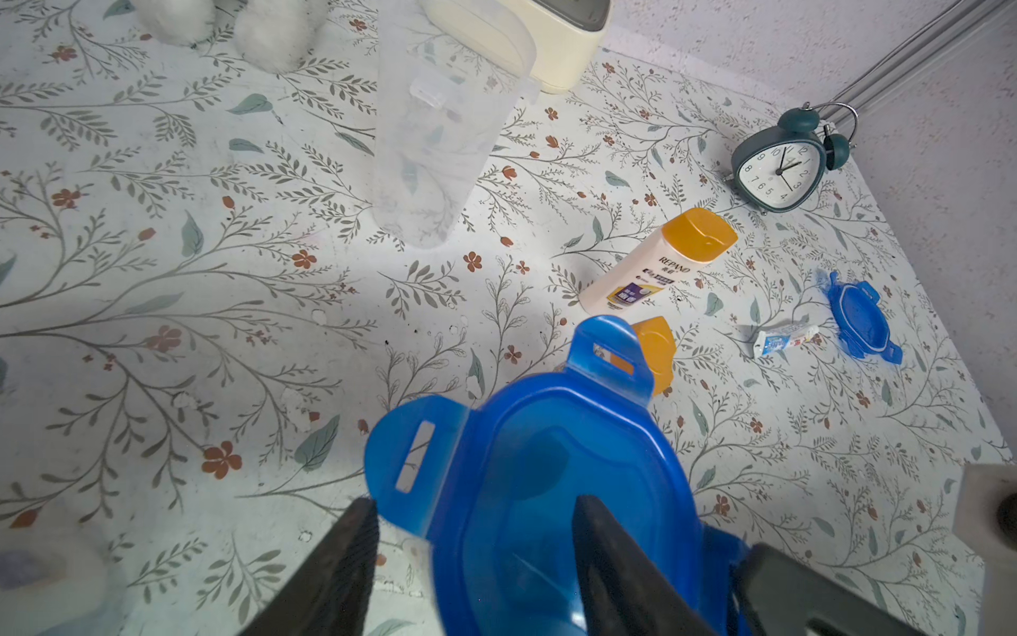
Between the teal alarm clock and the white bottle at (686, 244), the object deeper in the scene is the teal alarm clock.
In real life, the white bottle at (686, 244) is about 4.5 in long.
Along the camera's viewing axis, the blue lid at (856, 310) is 17.1 in out.
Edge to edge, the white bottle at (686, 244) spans 1.4 in.
